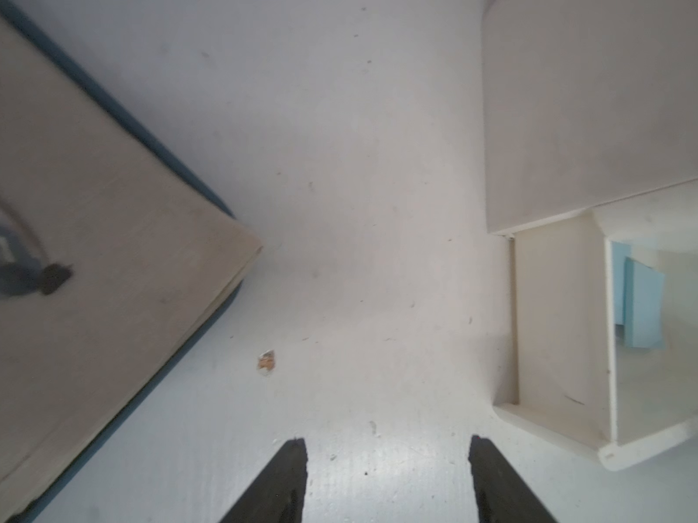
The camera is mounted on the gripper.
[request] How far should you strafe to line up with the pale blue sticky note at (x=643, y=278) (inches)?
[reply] Estimate: 10.7 in to the right.
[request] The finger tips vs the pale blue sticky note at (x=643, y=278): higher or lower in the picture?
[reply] In the picture, the finger tips appear lower than the pale blue sticky note at (x=643, y=278).
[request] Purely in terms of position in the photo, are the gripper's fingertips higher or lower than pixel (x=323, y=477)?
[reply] The gripper's fingertips are higher in the photo.
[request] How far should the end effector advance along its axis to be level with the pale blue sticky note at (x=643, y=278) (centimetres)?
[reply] I'd say 20.7 cm.
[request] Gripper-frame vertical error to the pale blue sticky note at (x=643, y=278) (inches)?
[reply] It's 1.7 in down.
